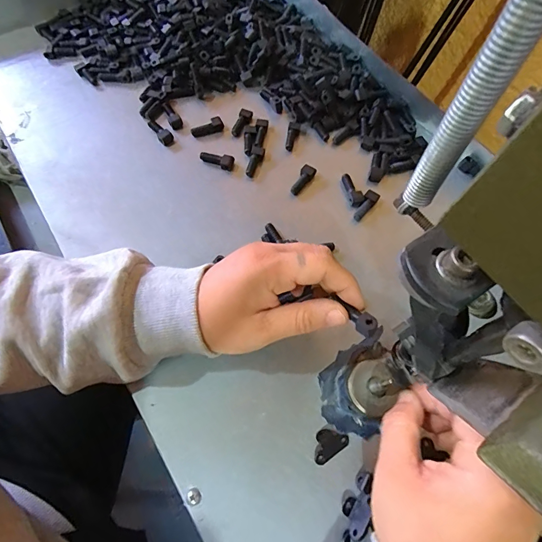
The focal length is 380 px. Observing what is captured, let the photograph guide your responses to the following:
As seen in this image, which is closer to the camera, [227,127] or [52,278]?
[52,278]

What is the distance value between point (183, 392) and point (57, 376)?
0.294ft

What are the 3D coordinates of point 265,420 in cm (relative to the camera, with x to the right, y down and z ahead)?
(-0.5, 11.3, 29.3)

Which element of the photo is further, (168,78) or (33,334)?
(168,78)

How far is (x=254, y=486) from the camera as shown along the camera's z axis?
275 mm

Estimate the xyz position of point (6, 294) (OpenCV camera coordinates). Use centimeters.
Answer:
(-18.1, 1.6, 25.5)

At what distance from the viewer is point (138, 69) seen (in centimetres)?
43.2

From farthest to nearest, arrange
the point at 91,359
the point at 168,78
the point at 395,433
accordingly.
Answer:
the point at 168,78
the point at 91,359
the point at 395,433

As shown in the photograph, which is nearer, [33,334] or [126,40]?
[33,334]

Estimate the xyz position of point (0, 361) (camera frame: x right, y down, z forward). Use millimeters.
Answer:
(-181, 60, 251)

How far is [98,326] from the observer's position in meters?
0.241

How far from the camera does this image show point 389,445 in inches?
9.03

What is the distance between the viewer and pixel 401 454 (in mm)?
224

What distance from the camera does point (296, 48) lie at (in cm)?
43.8

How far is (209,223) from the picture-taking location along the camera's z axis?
36.6 cm

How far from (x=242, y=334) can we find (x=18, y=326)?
0.149 metres

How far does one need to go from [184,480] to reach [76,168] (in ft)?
1.011

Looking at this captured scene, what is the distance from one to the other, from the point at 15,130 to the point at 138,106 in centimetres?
13.2

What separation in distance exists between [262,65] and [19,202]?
1.218 metres

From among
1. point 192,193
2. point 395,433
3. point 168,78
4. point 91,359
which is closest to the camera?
point 395,433

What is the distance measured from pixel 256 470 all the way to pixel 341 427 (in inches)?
2.71

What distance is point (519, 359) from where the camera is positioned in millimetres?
117

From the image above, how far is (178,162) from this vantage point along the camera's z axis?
38.4 centimetres
